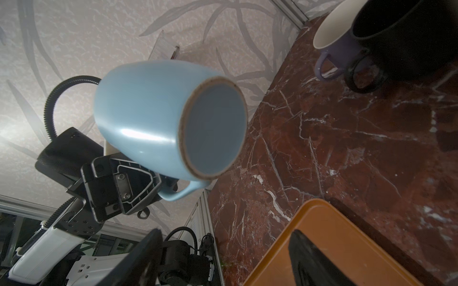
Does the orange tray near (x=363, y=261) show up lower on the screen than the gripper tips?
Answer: yes
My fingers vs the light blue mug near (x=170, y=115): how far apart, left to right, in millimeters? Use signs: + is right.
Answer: -24
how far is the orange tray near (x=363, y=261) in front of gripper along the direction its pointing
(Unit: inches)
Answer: 2.0
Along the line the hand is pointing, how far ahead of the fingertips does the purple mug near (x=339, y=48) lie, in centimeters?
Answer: 25.0
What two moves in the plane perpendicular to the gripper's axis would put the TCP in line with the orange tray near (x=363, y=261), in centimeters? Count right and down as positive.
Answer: [17.3, 12.0]
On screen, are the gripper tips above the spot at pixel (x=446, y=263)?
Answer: yes
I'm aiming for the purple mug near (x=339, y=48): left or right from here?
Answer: right
